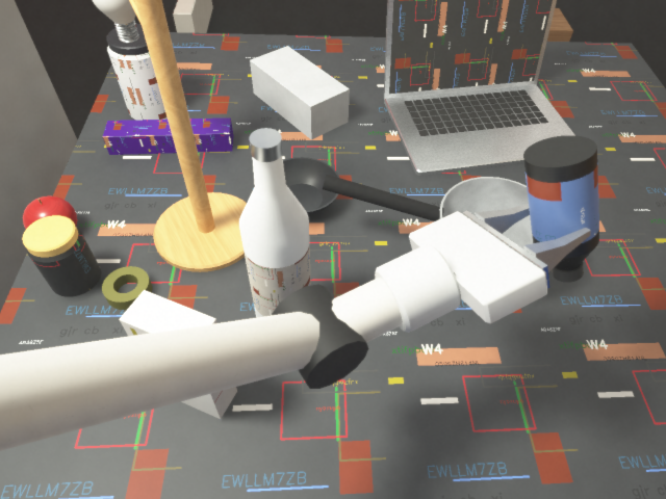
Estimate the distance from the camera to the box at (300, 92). 93.8 cm
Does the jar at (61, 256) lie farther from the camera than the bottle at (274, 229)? yep
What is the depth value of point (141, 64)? 89.6 cm
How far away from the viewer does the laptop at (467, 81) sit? 104.8 cm
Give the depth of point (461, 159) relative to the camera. 92.3 cm
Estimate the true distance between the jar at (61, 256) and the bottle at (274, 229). 30.8 cm
